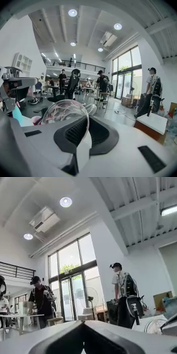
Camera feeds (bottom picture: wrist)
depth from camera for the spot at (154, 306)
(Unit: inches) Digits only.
112.0

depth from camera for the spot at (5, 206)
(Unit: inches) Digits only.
164.8

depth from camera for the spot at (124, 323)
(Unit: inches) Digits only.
80.1

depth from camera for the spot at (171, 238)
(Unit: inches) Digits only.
120.4

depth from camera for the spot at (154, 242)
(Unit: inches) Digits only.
133.5

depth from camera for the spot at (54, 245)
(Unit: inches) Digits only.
254.6

